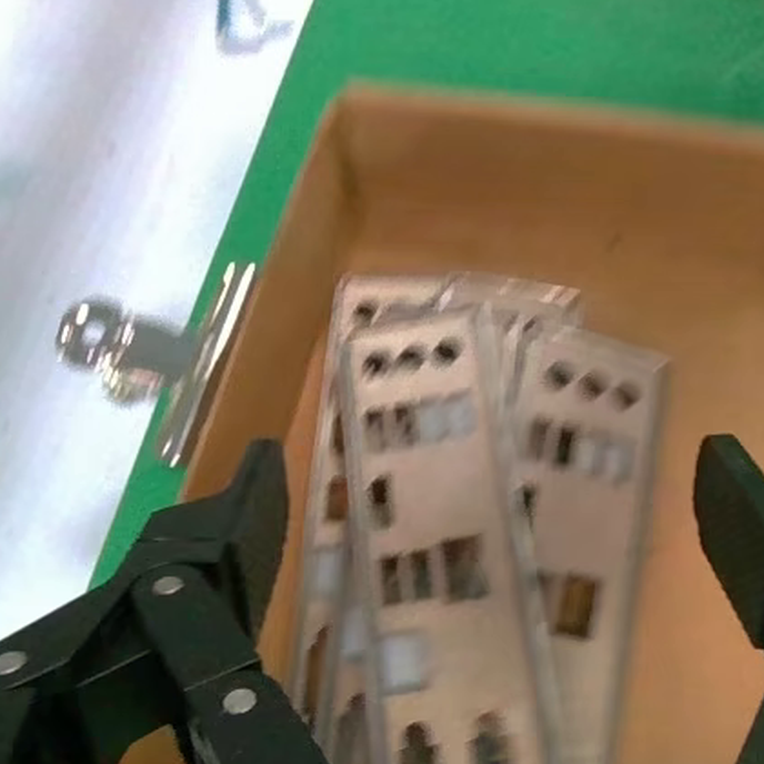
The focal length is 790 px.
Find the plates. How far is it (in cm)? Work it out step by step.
Pixel: (446, 528)
Edge pixels: (308, 528), (639, 568)
Size in pixels = √((639 - 308)² + (568 - 528)²) = 333 px
Real size ≈ 9.9 cm
Depth = focal length · real size / size in pixels = 790 · 9.9 / 333 = 23.5 cm
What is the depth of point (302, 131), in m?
0.312
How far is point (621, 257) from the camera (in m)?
0.277
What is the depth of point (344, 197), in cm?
27.8
